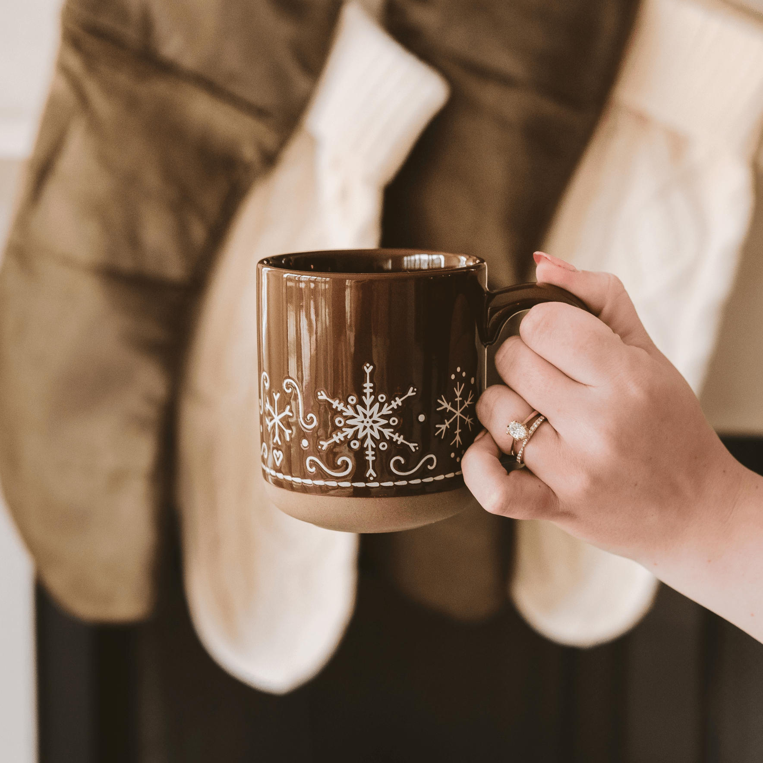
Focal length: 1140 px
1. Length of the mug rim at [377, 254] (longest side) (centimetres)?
9.1 centimetres
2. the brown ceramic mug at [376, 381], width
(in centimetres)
8.6 centimetres
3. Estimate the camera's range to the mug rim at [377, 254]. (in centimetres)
48.5 centimetres
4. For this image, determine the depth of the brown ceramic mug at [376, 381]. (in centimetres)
41.3 centimetres
